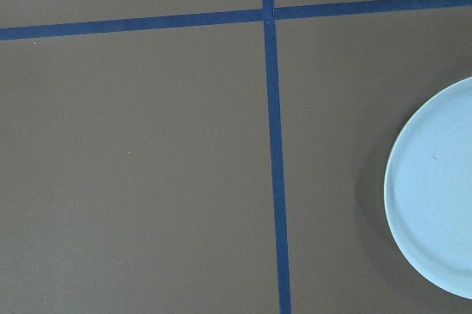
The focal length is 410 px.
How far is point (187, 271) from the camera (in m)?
0.36
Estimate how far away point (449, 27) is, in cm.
33.8
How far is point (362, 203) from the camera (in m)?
0.35
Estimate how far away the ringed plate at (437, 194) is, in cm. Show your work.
Physical size ≈ 14.6 cm
Opposite edges: (427, 101), (427, 279)
Apparent size = 279 - 101 = 178 px
Distance from the camera = focal length · physical size / apparent size = 410 · 14.6 / 178 = 33.6 cm
